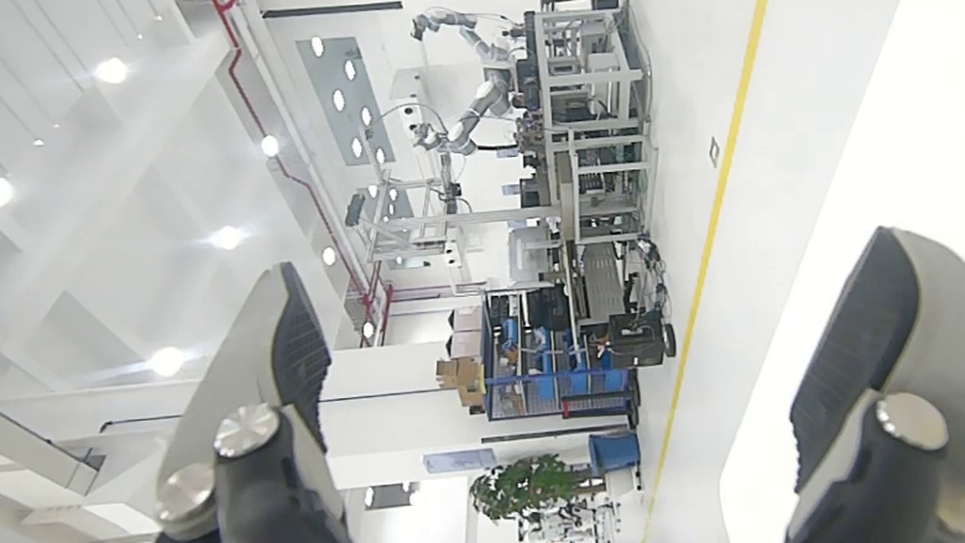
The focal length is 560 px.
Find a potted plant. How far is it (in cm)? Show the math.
Pixel: (526, 485)
Endpoints: (473, 503), (574, 470)
Span in pixels = √((574 − 473)² + (503 − 470)²) = 106 px
Physical span ≈ 118.0 cm
Depth = focal length × physical span ÷ span in pixels = 560 × 118.0 ÷ 106 = 623.4 cm
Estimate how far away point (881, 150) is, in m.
0.367
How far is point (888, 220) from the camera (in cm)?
36.5
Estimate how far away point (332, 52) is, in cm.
613.6
